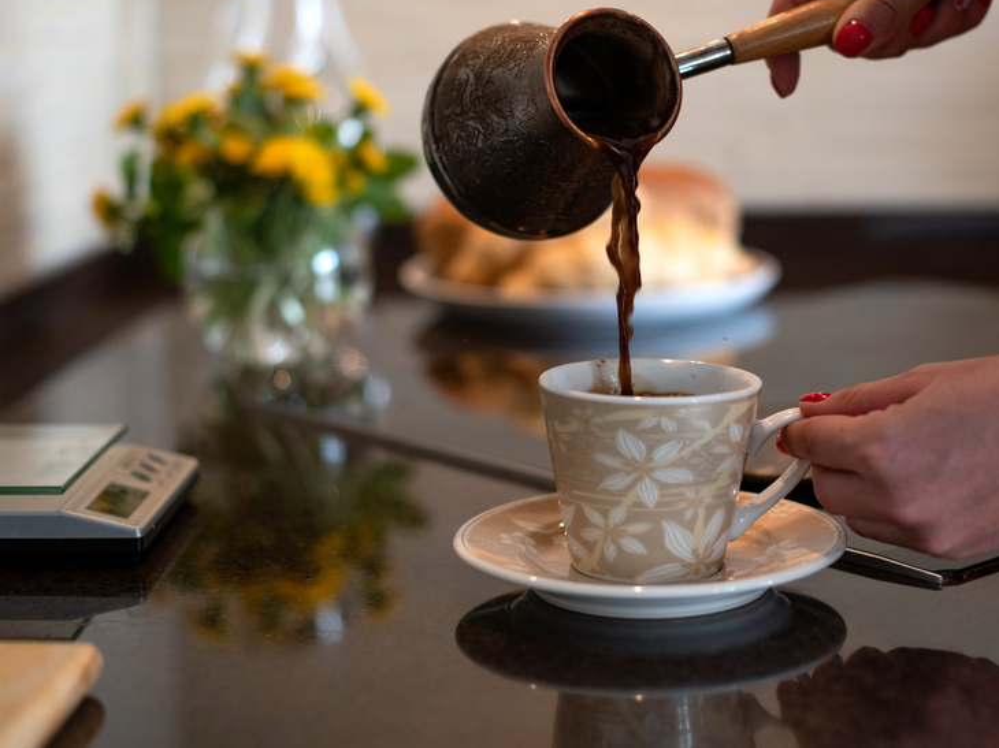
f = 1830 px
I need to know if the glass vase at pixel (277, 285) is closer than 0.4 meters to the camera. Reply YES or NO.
NO
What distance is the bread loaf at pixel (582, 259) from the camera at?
It's roughly 1.143 meters from the lens.
